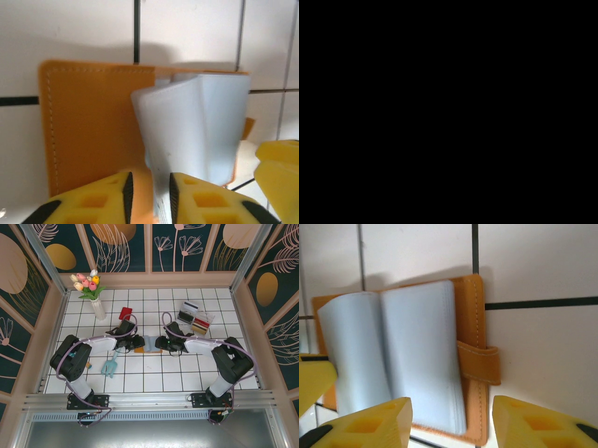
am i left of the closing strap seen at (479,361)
yes

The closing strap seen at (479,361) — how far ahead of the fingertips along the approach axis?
1.9 cm

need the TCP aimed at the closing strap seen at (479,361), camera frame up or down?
up

